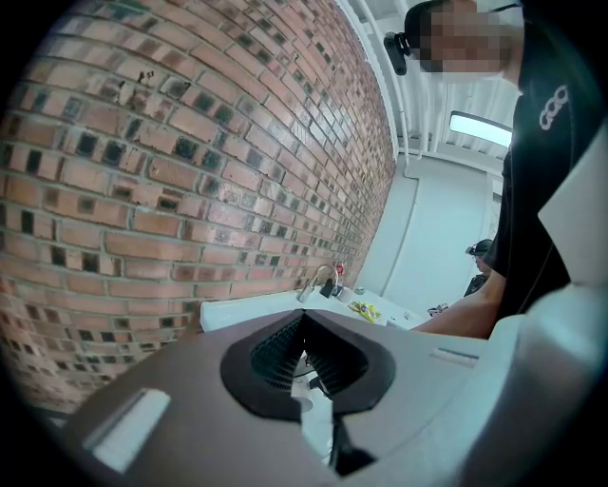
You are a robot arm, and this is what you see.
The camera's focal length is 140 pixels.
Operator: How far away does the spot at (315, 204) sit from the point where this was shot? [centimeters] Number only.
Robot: 66.1
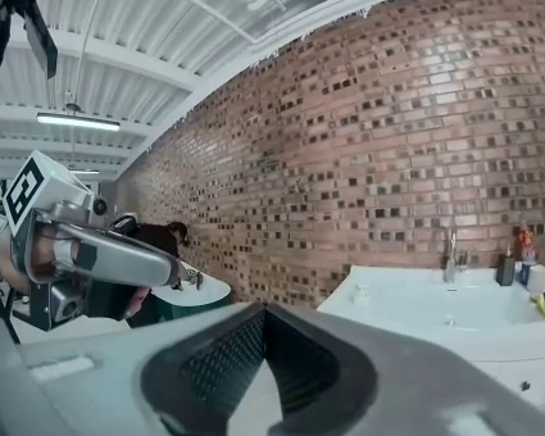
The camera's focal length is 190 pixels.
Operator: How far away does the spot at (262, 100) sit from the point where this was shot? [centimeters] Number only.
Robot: 139.6
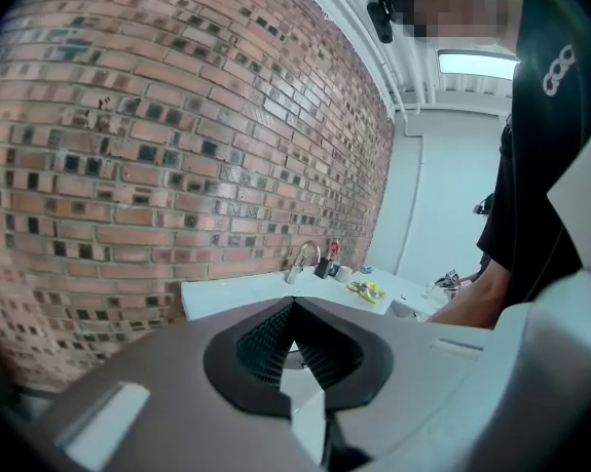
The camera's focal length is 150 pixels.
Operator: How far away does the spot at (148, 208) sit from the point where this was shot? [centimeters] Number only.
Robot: 34.7
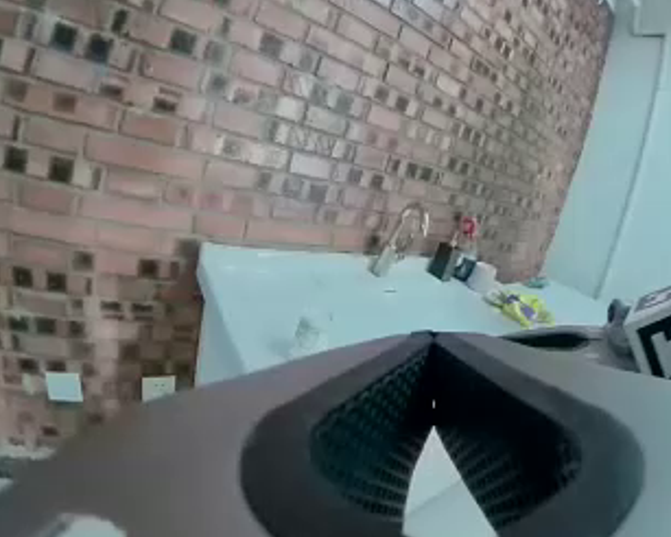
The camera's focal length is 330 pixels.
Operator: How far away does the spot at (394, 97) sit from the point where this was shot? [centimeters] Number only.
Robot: 83.2
